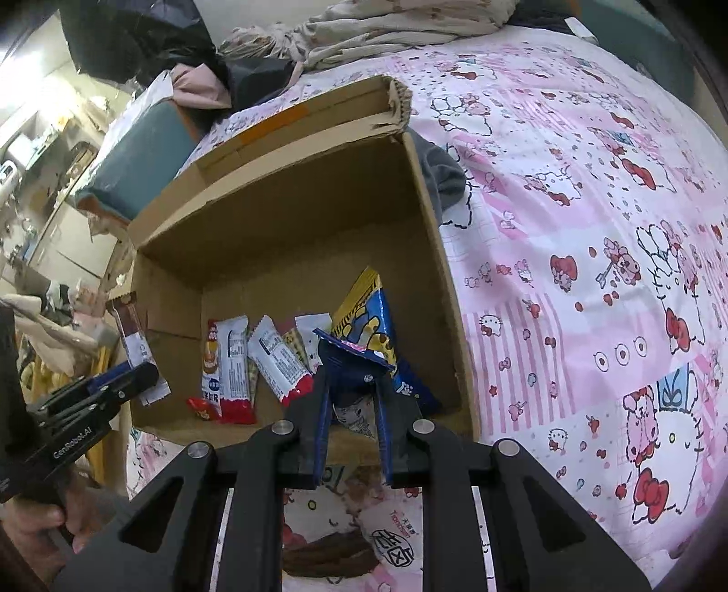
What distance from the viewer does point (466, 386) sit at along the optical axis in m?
0.12

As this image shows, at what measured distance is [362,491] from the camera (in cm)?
19.2

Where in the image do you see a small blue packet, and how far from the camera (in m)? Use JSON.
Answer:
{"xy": [352, 359], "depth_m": 0.113}

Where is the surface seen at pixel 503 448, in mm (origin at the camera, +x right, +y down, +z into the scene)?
(42, 41, 62)

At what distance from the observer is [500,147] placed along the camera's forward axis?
26.4 cm

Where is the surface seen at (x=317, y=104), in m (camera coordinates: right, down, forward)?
(-0.042, -0.242, 0.278)

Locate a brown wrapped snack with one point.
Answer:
(327, 553)

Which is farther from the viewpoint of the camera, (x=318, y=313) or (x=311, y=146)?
(x=318, y=313)

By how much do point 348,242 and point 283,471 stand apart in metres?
0.22

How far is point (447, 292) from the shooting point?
5.12 inches

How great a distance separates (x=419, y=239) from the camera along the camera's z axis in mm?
237

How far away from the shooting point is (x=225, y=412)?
0.796ft

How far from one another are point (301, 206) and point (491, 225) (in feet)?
0.56

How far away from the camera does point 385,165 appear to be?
0.18 metres

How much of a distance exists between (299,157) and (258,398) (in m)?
0.22

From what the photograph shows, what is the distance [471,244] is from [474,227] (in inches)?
0.72

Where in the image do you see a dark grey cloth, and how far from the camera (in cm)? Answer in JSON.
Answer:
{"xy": [444, 177], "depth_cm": 25.1}

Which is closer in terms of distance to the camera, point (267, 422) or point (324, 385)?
point (324, 385)

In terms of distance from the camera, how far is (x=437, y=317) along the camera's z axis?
8.55 inches
